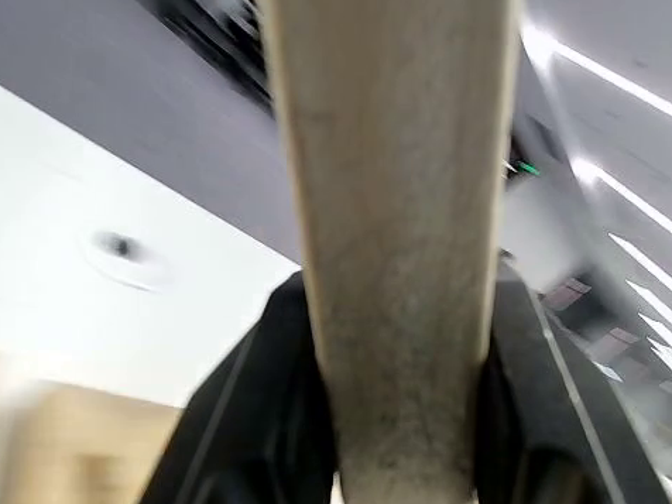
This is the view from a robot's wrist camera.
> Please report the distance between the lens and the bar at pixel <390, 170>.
about 2.1 inches
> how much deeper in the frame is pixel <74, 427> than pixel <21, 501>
about 1.4 inches
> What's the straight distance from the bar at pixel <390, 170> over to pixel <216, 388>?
about 1.5 inches
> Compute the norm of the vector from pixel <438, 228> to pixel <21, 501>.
about 10.2 inches
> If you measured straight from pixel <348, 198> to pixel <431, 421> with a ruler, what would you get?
about 1.4 inches
